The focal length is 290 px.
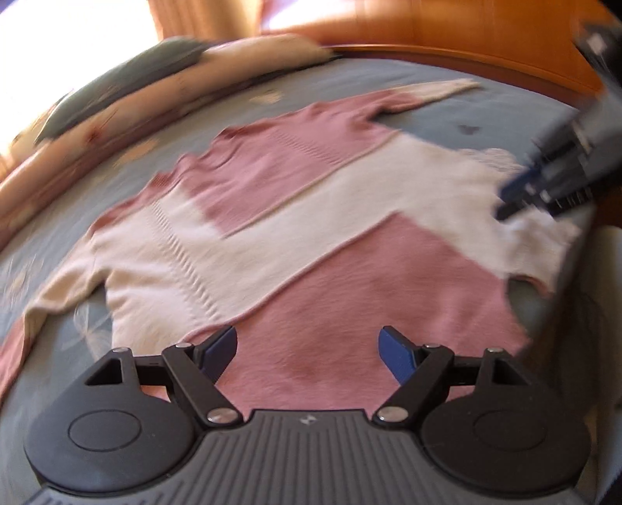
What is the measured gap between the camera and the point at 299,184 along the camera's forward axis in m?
0.325

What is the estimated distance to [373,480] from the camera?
0.133 feet

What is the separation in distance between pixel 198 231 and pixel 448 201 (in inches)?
10.45

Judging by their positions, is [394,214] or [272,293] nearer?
[272,293]

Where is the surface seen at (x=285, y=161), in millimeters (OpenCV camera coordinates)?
(-30, -136, 371)

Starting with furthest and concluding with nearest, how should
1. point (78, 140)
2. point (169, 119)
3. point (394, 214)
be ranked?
point (169, 119) > point (78, 140) > point (394, 214)

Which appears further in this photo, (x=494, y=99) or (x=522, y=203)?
(x=494, y=99)

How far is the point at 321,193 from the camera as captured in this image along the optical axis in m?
0.304

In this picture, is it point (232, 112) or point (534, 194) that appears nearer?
point (534, 194)

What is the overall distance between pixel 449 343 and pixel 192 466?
0.172m

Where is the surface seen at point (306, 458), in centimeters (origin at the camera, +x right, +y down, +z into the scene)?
(0.0, 3.8, 4.7)

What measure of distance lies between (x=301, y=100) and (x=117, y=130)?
1.927ft

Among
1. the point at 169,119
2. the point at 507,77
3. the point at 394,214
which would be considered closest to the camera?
the point at 394,214

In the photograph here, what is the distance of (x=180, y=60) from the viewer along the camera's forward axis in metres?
0.724

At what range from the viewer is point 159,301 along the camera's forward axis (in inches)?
9.48

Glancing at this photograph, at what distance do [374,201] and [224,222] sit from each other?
159 mm

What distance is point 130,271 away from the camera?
276 millimetres

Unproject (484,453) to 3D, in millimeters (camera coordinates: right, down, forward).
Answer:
(36, 39, 41)

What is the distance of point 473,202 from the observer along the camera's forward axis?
0.823 feet

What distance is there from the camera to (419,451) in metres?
0.047

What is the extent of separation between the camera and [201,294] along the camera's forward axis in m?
0.239

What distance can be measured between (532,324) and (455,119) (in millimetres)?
382

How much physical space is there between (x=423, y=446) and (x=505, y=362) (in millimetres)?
52
